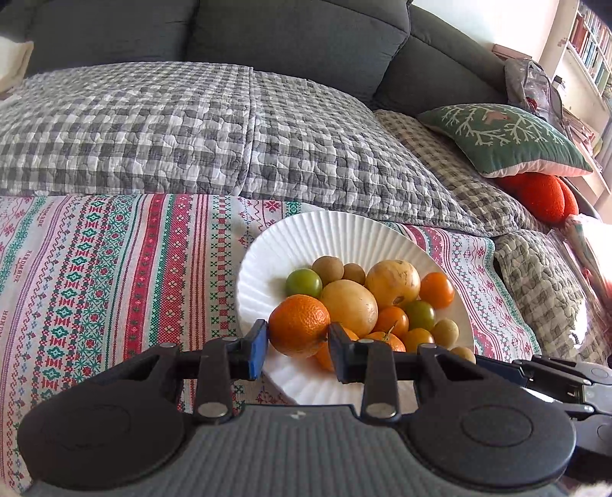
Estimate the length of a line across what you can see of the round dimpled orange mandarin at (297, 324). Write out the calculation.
True size ~ 3.4 cm
Opposite edges: (290, 356), (305, 295)
Size in the image = sqrt((305 - 290)**2 + (356 - 295)**2) = 63 px
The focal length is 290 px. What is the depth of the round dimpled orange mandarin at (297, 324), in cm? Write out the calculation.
Distance from the camera = focal length * true size / size in the image = 290 * 3.4 / 63 = 15.7 cm
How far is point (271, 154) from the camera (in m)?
0.32
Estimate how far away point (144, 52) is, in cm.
51.2
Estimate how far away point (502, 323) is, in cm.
29.3
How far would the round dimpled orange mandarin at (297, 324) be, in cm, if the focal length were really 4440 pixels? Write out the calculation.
Distance from the camera = focal length * true size / size in the image = 4440 * 3.4 / 63 = 239.6 cm
